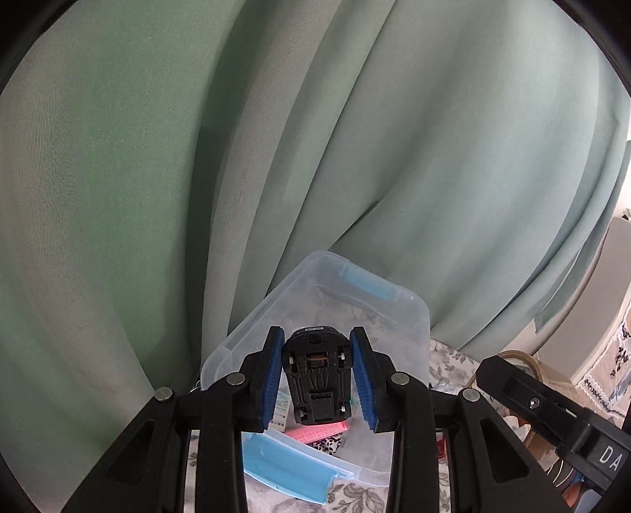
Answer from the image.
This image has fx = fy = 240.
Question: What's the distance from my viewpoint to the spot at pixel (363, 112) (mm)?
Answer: 293

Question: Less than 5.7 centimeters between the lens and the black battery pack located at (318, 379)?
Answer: no

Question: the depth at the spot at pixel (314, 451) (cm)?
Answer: 15.1

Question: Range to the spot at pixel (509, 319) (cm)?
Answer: 40.3

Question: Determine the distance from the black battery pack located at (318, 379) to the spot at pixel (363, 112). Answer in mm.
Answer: 344

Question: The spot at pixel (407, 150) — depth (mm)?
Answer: 333

